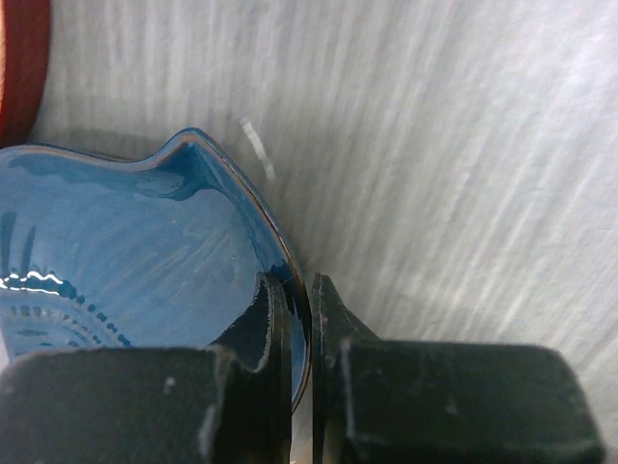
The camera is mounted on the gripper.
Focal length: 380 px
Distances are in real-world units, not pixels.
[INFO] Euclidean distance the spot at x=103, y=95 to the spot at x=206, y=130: 4.8 cm
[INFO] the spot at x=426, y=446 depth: 2.9 cm
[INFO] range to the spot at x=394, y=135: 12.8 cm
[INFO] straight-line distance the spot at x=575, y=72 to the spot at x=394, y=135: 5.3 cm
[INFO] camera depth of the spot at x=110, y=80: 15.0 cm
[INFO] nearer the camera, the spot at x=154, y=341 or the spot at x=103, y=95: the spot at x=103, y=95
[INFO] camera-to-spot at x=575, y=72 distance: 10.5 cm
